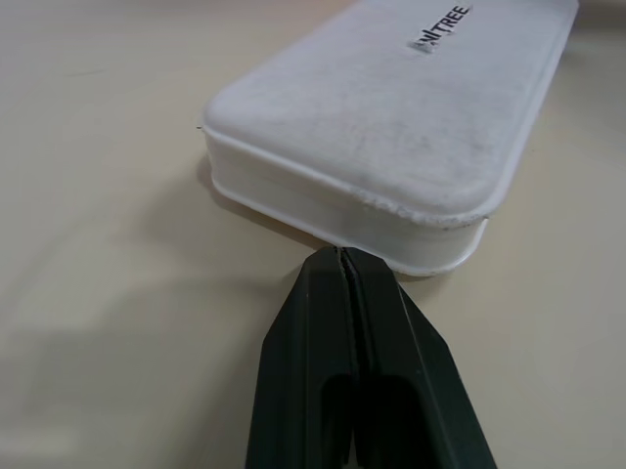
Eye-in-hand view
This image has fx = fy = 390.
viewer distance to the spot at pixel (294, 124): 96 millimeters.
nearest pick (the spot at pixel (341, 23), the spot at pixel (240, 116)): The spot at pixel (240, 116).
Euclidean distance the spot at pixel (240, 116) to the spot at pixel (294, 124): 14 millimeters.
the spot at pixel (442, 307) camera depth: 103 millimeters.
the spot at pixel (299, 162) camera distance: 91 millimeters.
